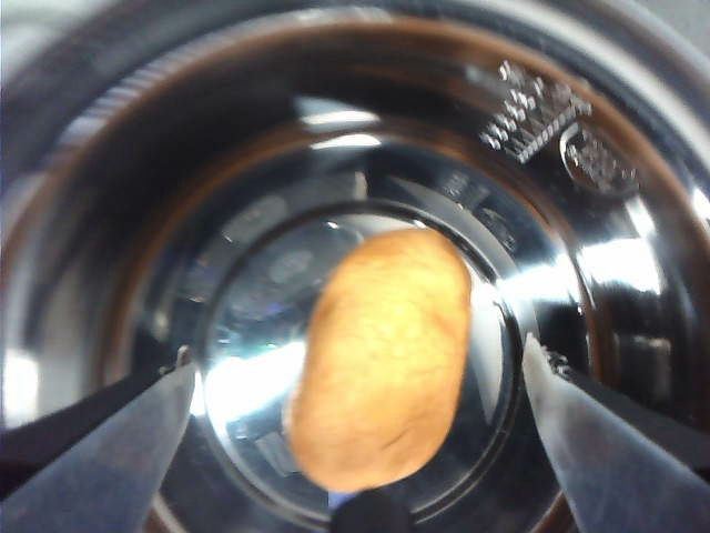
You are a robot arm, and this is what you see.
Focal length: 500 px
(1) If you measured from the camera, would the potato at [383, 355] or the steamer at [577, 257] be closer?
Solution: potato
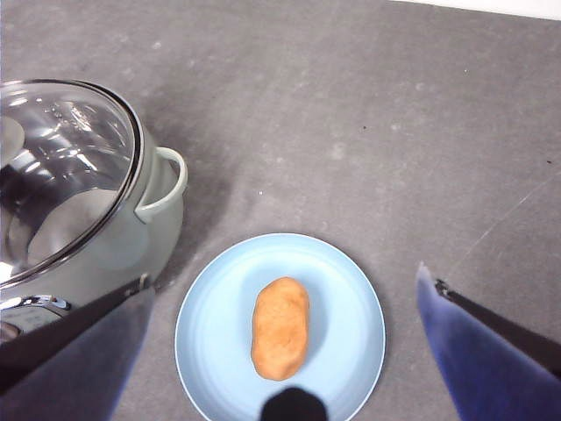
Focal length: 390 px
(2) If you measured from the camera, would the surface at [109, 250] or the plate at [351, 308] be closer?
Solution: surface at [109, 250]
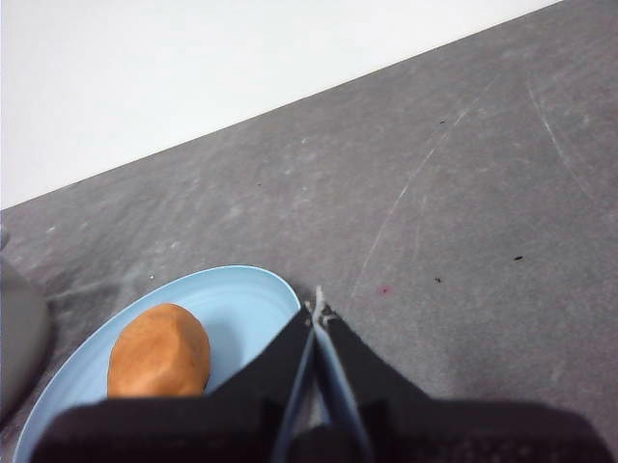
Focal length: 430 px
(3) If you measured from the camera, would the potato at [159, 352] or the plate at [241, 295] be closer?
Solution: potato
